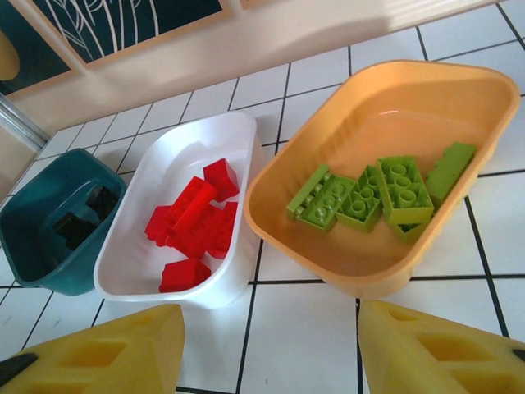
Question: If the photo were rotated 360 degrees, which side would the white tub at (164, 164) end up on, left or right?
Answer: Left

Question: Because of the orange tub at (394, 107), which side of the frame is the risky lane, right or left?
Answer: Right

